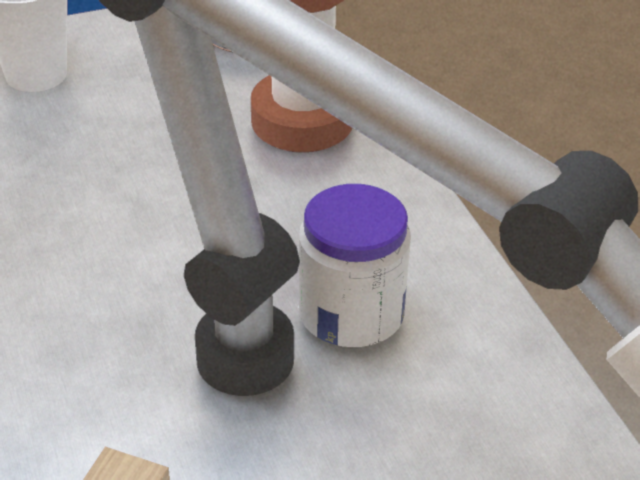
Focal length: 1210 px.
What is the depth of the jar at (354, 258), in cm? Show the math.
Physical size: about 12.4 cm
Opposite edges: (354, 183), (354, 346)
Size in the image = 346 - 183 = 163 px
Distance = focal length * physical size / size in the image = 1210 * 12.4 / 163 = 92.0 cm
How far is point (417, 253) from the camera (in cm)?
101.6
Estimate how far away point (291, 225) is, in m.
1.041
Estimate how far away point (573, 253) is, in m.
0.656
